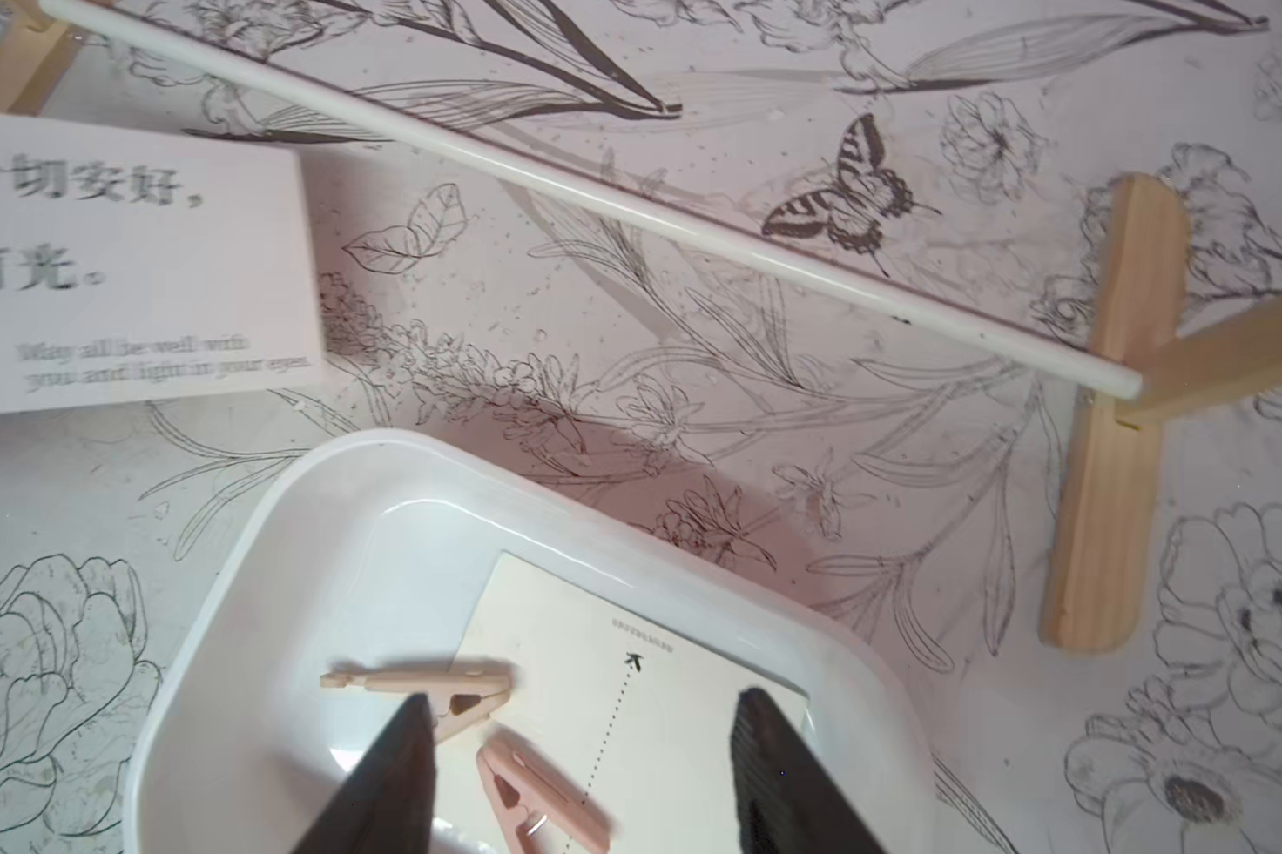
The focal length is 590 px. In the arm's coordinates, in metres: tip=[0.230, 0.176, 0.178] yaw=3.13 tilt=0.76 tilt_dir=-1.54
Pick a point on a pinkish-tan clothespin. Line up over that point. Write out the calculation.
Pinkish-tan clothespin: pixel (525, 788)
Spot straight below the gripper: (600, 639)
Gap right in the image ≈ -0.028 m
Gap up in the image ≈ -0.050 m
Image right, in the arm's axes = (cos(yaw), sin(yaw)) = (cos(3.13), sin(3.13)) = (-1.000, 0.012)
Image up, in the arm's axes = (-sin(yaw), cos(yaw)) = (-0.012, -1.000)
Move = gap right * image right + gap up * image up = -0.028 * (-1.000, 0.012) + (-0.050) * (-0.012, -1.000) = (0.029, 0.050) m
Target = tip + move = (0.230, 0.176) + (0.029, 0.050) = (0.259, 0.226) m
Length of the move = sqrt(0.029^2 + 0.050^2) = 0.058 m
Lined up already (within 0.02 m)? 0.058 >= 0.02, so no
